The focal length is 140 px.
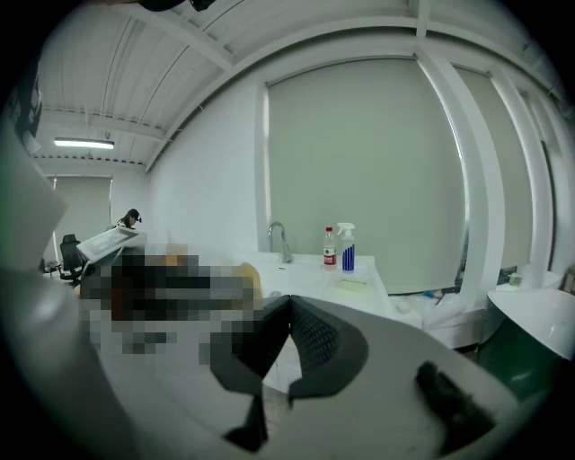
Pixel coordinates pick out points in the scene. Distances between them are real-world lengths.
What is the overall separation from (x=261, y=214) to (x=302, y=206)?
323 millimetres

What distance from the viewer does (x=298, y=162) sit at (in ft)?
3.290

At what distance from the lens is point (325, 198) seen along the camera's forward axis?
94.4 cm

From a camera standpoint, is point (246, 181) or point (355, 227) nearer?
point (355, 227)

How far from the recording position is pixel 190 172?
4.652ft

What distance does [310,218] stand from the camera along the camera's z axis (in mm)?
1000

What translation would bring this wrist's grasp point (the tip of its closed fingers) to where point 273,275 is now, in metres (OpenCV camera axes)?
(-0.088, 0.220, 0.658)

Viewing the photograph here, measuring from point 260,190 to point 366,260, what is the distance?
0.885m

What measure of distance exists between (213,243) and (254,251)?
0.539 meters

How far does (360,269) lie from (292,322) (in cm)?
64.9

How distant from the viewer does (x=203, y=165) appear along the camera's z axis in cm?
128.7

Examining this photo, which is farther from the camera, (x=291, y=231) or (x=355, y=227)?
(x=291, y=231)

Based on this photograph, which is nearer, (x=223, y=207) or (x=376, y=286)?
(x=376, y=286)

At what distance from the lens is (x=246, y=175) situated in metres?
1.017

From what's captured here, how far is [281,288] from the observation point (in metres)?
0.681

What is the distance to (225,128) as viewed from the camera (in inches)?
44.40

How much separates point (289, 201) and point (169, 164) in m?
2.435

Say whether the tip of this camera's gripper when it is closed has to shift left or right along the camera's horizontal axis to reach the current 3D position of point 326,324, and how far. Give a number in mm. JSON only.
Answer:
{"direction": "right", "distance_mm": 27}

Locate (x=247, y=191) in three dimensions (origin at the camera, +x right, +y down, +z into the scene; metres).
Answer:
(-0.332, -0.290, 1.018)

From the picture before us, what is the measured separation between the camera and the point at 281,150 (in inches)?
41.50

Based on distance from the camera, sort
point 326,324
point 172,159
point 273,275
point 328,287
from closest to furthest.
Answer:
point 326,324 → point 328,287 → point 273,275 → point 172,159

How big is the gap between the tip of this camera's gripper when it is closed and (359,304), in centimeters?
37.5

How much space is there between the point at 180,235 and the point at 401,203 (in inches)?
95.90

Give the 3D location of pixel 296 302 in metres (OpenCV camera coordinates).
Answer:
(0.005, 0.054, 0.092)

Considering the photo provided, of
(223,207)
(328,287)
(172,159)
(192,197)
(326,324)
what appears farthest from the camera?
(172,159)

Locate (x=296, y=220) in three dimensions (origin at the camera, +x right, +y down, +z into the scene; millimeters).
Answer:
(48, -63, 1046)

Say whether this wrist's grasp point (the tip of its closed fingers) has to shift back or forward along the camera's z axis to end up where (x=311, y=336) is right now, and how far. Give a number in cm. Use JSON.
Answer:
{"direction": "back", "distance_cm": 3.3}
